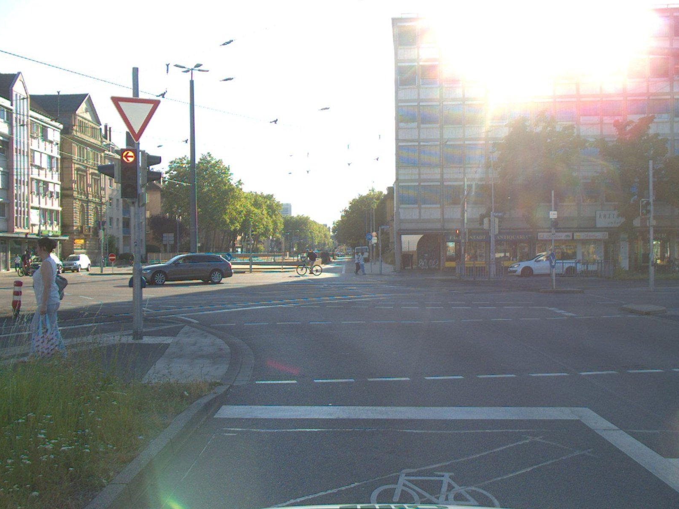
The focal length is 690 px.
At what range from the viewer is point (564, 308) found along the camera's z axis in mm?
17879

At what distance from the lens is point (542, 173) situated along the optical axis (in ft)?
178

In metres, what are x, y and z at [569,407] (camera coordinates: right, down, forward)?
(2.29, 1.46, 6.77)

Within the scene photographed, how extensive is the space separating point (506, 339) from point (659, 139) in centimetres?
4121

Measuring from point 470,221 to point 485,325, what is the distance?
4152 centimetres

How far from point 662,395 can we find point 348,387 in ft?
11.2

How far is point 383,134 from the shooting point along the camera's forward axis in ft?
94.7

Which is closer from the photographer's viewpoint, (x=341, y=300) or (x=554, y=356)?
(x=554, y=356)

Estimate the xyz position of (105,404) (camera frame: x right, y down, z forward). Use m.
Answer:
(-1.88, 1.16, 5.58)

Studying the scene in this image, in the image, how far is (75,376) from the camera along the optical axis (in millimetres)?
5757

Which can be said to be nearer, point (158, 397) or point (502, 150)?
point (158, 397)

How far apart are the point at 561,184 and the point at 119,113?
156 ft

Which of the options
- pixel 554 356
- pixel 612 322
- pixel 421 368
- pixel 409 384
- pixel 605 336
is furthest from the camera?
pixel 612 322

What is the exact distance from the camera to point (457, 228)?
54.9m

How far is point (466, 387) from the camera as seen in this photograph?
7832mm

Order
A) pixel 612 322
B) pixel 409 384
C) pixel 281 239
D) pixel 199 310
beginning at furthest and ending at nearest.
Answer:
pixel 281 239 → pixel 199 310 → pixel 612 322 → pixel 409 384

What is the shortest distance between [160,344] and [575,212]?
48.0 meters

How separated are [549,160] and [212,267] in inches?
967

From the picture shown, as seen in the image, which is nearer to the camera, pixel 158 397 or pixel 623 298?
pixel 158 397

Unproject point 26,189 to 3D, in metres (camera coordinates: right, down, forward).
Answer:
(-32.91, -6.52, 73.05)

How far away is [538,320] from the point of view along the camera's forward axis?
49.8 feet

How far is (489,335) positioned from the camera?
12643 millimetres

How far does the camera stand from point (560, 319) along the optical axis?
15322 millimetres
